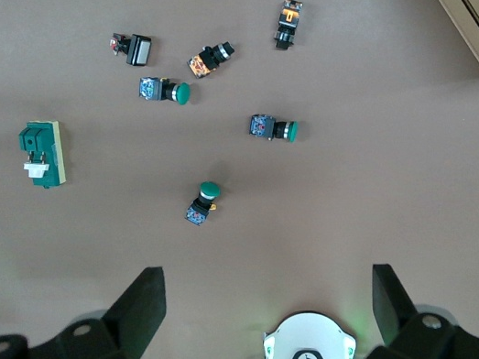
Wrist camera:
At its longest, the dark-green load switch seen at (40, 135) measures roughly 12 cm.
